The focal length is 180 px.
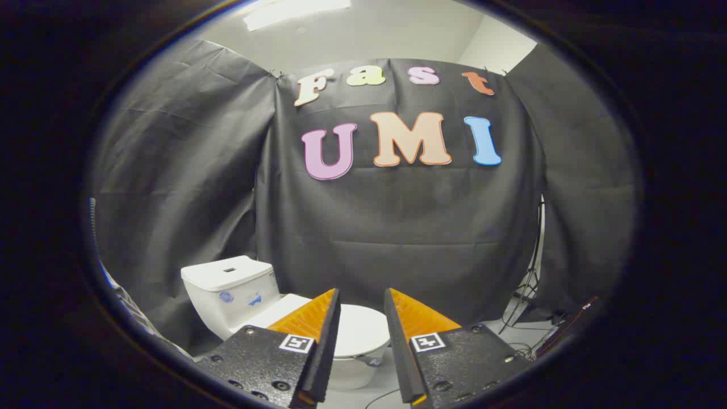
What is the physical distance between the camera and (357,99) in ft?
2.488

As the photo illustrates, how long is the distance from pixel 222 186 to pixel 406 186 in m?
0.841

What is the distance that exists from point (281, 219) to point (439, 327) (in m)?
0.841

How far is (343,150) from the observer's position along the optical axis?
75.4 centimetres

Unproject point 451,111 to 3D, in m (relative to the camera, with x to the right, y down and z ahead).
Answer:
(0.415, -0.563, 0.725)

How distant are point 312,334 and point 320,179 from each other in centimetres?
74.2

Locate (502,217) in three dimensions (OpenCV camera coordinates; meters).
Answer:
(0.614, 0.046, 0.671)

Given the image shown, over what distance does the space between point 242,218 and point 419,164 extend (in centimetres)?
86.3

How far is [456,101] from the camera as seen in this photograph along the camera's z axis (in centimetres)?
72.7

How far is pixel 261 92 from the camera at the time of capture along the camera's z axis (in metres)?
0.775

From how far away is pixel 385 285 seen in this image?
0.692m

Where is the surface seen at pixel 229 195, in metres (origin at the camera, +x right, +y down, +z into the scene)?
(-0.670, -0.070, 0.687)

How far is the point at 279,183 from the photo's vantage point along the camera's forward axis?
811 millimetres

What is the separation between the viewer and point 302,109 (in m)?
0.789

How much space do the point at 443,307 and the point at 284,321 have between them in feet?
2.700

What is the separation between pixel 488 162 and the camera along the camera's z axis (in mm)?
693

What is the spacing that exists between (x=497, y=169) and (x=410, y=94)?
61.5 cm

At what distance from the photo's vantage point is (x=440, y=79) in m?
0.743
